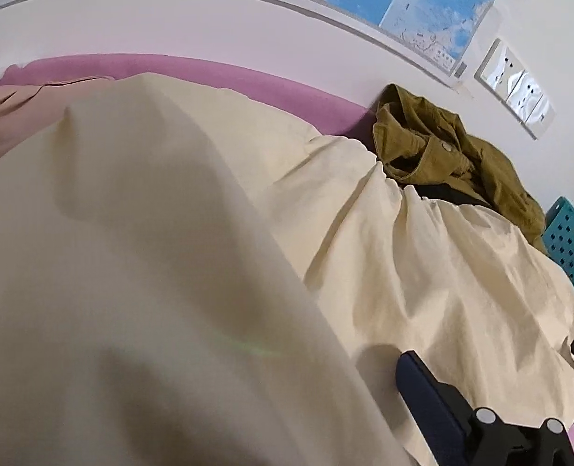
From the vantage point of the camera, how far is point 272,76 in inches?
12.11

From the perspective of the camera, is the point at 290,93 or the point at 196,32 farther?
the point at 290,93

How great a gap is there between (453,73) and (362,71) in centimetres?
14.5

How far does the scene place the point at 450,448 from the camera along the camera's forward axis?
59mm

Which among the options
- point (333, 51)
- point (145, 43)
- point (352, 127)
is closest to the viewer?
point (145, 43)

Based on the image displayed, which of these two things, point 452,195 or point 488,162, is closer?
point 452,195

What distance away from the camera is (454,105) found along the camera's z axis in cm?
36.5

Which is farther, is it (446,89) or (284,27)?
(446,89)

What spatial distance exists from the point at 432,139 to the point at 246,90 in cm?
22.1

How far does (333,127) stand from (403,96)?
0.105m

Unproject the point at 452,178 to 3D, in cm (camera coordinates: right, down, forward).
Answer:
(19.1, -6.9, 29.4)

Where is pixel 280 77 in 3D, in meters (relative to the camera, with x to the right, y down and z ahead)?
(-0.006, -0.188, 0.313)

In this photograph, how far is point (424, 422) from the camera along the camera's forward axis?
0.077 metres

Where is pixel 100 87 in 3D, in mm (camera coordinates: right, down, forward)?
(-163, -139, 196)

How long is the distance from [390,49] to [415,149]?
0.491 ft

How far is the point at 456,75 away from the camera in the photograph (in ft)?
1.065

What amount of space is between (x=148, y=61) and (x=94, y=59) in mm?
66

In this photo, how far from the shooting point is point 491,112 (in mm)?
369

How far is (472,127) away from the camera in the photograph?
39.2 cm

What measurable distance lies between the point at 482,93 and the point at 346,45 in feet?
0.786

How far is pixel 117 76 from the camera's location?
0.805 feet

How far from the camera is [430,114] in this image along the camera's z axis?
31.6 cm

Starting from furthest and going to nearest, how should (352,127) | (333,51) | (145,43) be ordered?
(352,127), (333,51), (145,43)
